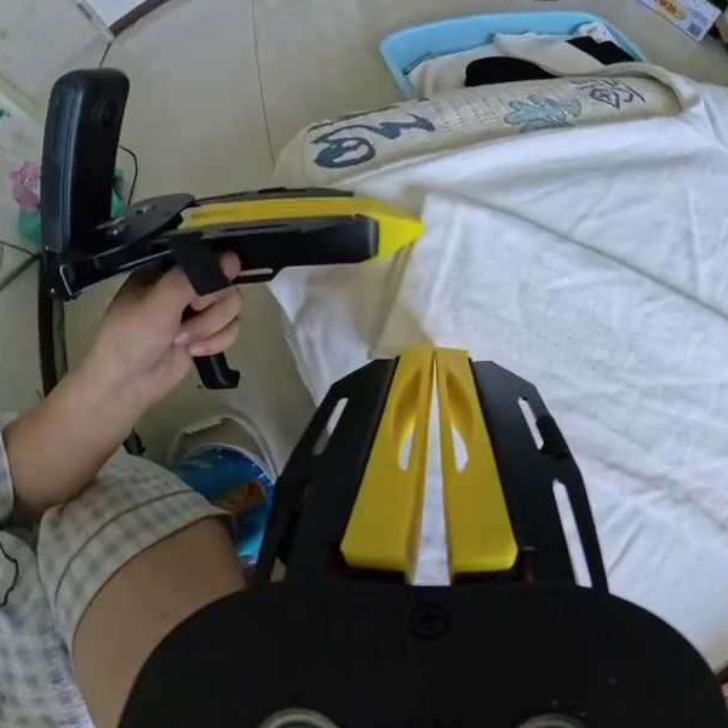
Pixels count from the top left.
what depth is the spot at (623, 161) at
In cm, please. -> Maybe 31.1 centimeters.
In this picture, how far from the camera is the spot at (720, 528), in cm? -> The spot at (720, 528) sits about 26.1 centimeters away.
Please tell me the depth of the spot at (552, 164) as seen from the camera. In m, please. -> Looks like 0.336 meters.
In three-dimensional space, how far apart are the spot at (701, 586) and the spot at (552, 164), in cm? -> I'd say 63.9 centimeters.
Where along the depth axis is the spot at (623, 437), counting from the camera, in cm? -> It's 30.0 centimeters away.
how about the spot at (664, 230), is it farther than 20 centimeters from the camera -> yes
